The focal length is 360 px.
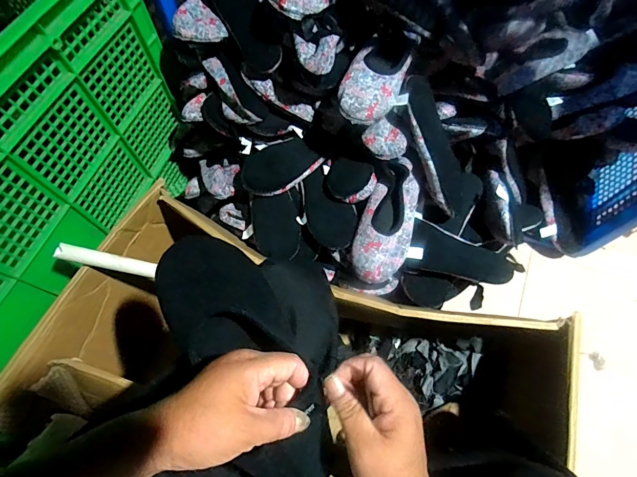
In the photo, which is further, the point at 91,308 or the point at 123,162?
the point at 123,162

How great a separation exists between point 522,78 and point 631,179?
0.338 meters

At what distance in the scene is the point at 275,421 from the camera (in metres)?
0.272

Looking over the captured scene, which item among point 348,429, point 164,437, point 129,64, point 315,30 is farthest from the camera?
point 129,64

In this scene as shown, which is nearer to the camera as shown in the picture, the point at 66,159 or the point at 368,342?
the point at 66,159

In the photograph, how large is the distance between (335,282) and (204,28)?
50.7cm

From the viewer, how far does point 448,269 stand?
680 mm

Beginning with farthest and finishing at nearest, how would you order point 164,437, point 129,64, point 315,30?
1. point 129,64
2. point 315,30
3. point 164,437

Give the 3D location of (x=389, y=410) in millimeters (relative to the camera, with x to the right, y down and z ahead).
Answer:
(54, 131, 277)

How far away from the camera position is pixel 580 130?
79.9 centimetres

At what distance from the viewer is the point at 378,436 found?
270mm

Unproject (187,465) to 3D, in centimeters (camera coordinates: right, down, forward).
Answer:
(-9.0, 15.6, 25.0)

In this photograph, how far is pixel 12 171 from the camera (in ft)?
1.719

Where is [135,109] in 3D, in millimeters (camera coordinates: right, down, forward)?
(-359, -254, 717)

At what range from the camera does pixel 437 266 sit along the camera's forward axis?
2.244 ft

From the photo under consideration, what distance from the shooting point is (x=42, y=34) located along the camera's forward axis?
497 mm

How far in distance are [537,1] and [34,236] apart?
3.400ft

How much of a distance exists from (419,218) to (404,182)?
0.077 meters

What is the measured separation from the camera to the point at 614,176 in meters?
0.847

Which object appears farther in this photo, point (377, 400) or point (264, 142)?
point (264, 142)

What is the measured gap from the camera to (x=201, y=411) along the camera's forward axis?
253 mm

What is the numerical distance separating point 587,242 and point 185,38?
3.167 ft

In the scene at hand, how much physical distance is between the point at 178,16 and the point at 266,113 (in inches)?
8.44
